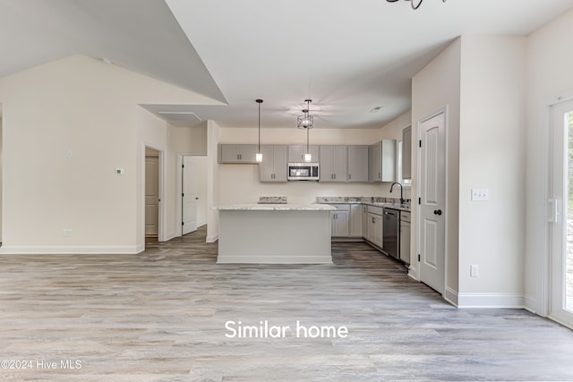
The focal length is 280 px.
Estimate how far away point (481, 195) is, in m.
2.89
